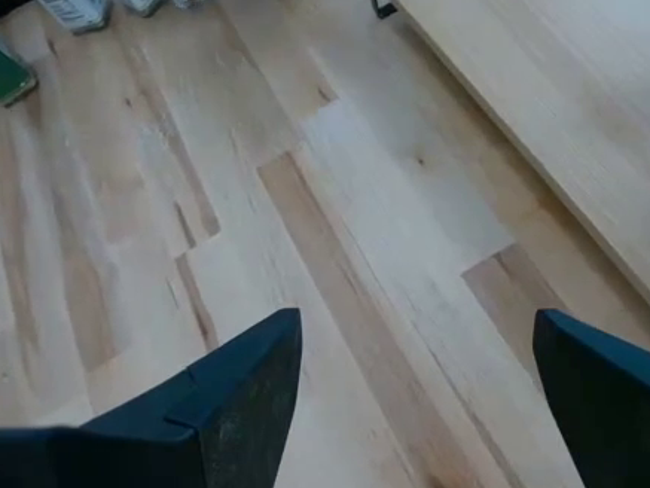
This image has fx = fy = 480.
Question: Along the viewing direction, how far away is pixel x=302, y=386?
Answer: It's roughly 31.3 cm from the lens.

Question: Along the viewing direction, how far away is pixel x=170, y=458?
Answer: It's roughly 5.4 cm from the lens.

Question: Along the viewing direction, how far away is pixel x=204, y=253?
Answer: It's roughly 37.3 cm from the lens.

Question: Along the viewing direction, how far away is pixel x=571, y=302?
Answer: It's roughly 28.3 cm from the lens.

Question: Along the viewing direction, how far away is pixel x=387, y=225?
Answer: It's roughly 33.9 cm from the lens.

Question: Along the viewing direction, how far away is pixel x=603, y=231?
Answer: It's roughly 25.2 cm from the lens.

